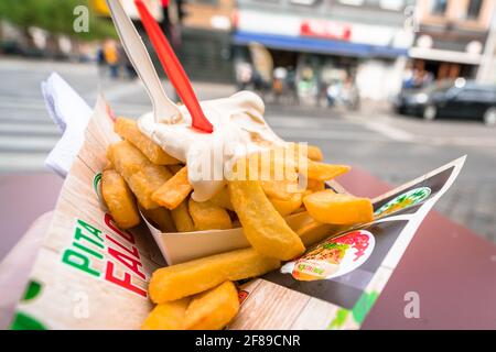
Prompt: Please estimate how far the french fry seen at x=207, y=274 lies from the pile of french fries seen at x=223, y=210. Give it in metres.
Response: 0.040 m

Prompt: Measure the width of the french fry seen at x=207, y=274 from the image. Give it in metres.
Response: 0.016 m

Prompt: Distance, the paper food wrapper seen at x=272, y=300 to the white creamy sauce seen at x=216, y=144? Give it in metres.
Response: 0.087 m

